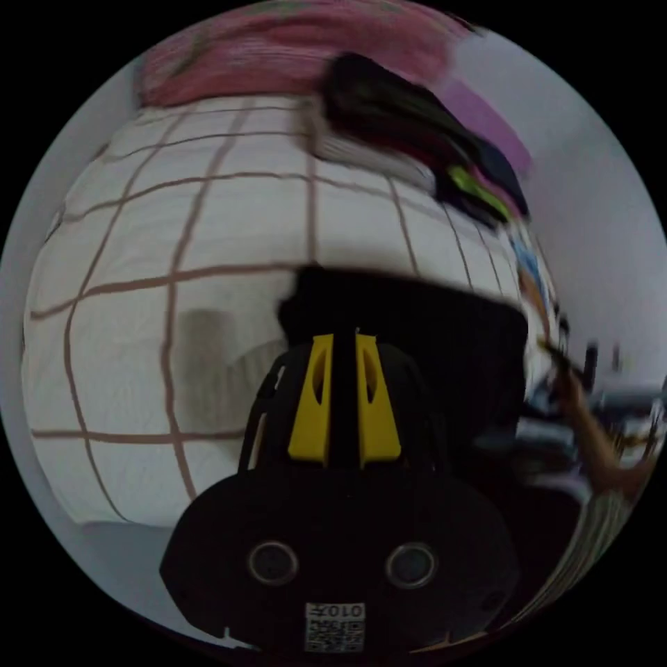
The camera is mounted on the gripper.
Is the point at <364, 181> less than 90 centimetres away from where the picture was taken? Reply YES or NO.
YES
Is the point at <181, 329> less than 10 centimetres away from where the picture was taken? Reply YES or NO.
NO
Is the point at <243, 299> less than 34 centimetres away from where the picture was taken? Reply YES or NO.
YES
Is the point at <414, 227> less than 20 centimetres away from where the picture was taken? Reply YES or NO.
NO
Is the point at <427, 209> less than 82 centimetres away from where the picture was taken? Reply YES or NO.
YES
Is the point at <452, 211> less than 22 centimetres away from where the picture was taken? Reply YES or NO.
NO
